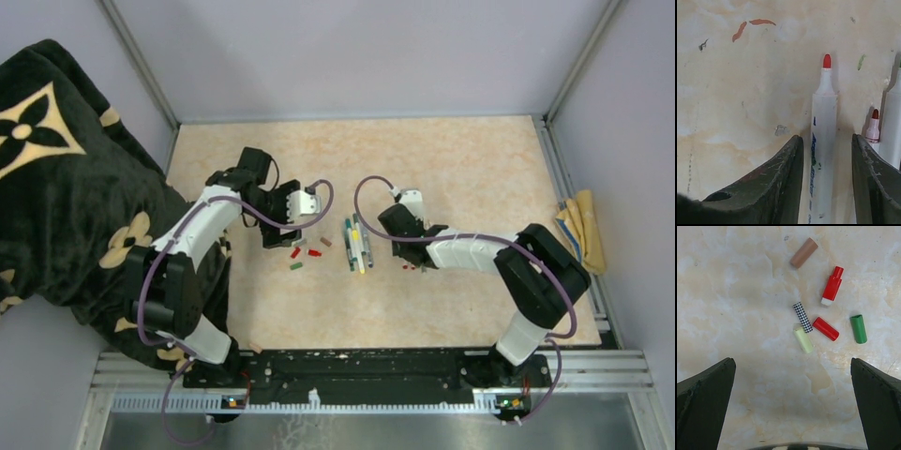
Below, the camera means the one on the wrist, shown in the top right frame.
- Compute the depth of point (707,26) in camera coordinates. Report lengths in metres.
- Seen from the camera, point (707,26) lies at a depth of 0.148 metres.
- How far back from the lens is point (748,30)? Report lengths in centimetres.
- The camera is separated from point (748,30) by 14.7 centimetres.
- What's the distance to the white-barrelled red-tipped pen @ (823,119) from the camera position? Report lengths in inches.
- The distance from the camera to the white-barrelled red-tipped pen @ (823,119) is 5.6 inches.
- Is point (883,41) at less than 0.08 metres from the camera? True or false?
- false
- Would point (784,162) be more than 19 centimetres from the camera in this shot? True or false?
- false
